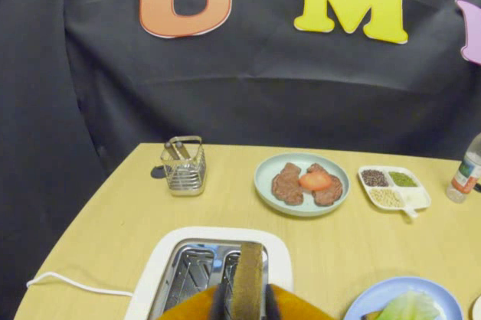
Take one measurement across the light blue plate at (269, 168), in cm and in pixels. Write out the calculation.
Actual size ≈ 21.2 cm
Opposite edges: (254, 184), (350, 184)
Size in pixels = 350 - 254 = 96 px
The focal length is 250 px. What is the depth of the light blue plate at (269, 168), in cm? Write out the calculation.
Depth = focal length × actual size / size in pixels = 250 × 21.2 / 96 = 55.2 cm
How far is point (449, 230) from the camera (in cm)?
40.2
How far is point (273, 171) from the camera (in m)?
0.569
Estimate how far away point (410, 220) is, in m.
0.438
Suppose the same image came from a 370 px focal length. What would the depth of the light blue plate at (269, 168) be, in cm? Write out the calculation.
Depth = focal length × actual size / size in pixels = 370 × 21.2 / 96 = 81.7 cm
